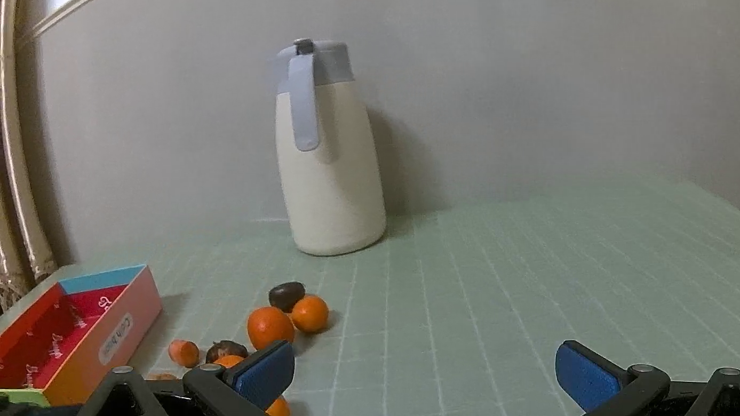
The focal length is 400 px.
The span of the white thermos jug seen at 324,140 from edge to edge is 11.8 centimetres.
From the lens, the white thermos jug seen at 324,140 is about 43.2 centimetres away.
